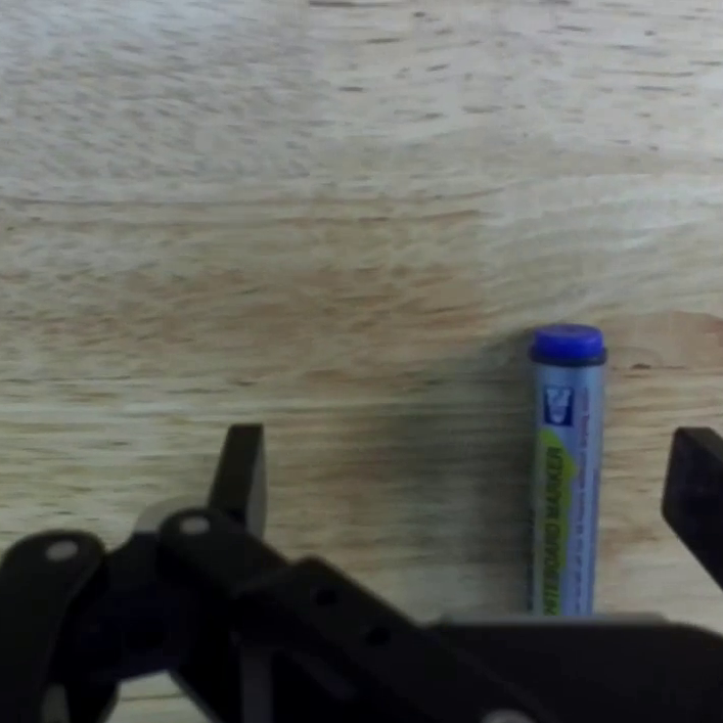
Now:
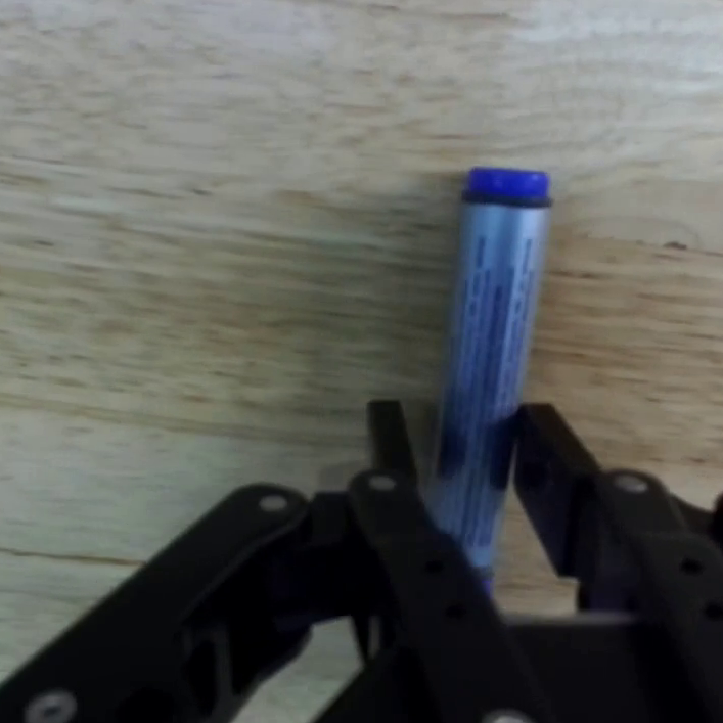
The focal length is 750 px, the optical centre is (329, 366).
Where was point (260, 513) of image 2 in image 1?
on the gripper
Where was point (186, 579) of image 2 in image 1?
on the gripper
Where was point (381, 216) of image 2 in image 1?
[396, 379]
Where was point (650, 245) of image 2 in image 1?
[620, 369]
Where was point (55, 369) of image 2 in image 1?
hidden
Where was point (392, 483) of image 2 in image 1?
on the gripper
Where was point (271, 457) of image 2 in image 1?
hidden
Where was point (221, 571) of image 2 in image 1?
on the gripper
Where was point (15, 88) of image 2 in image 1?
[81, 326]
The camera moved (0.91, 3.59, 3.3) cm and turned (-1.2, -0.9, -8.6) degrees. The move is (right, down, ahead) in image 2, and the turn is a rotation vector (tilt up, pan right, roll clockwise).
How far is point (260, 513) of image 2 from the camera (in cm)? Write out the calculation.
Same point in image 1: it moves with the camera, so can't triangulate
Estimated depth ~ 11.6 cm
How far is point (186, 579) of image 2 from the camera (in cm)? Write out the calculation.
Same point in image 1: it moves with the camera, so can't triangulate
Estimated depth ~ 10.2 cm
